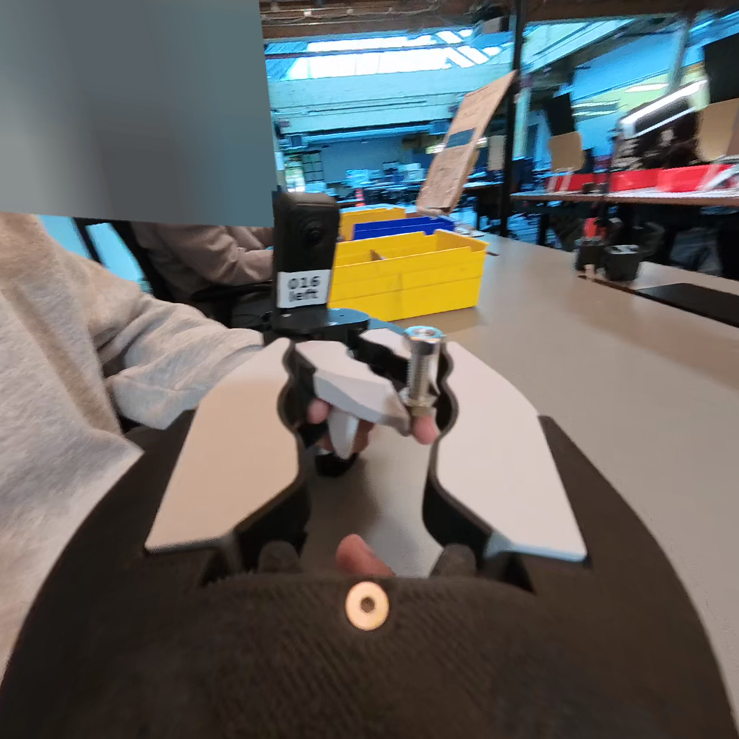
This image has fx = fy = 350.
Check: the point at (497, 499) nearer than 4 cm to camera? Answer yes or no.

No.

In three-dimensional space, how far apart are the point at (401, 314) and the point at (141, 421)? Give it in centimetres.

38.0 cm.

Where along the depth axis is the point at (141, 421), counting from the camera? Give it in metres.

0.326 m.

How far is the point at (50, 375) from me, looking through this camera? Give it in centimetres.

23.6 cm.

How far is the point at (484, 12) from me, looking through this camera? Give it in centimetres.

479.3 cm.

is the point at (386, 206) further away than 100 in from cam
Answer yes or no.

No.

